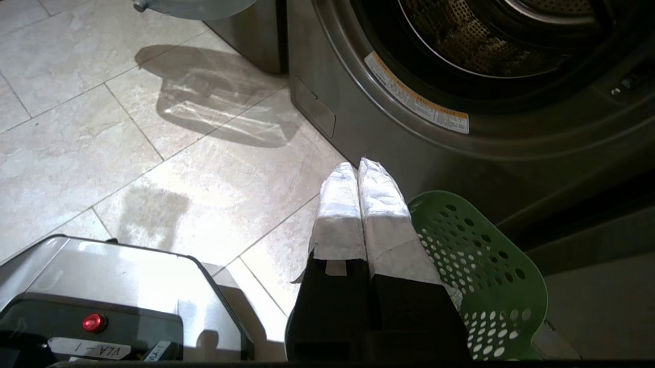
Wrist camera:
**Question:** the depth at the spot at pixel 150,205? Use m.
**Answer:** around 0.845 m

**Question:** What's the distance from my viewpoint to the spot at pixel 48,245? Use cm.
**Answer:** around 53.8 cm

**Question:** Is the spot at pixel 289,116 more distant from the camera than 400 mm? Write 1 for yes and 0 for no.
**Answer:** 1

